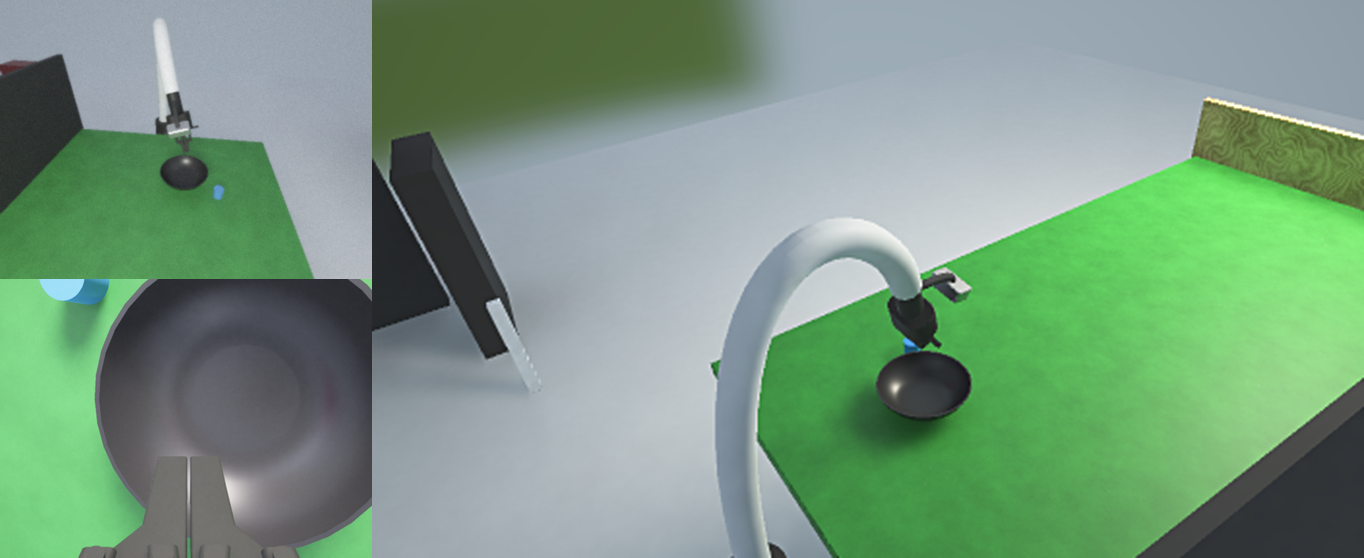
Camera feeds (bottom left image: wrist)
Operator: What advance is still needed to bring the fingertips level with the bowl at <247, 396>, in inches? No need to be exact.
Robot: 4 in
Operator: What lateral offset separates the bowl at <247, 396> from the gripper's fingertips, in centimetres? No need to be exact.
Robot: Right 4 cm
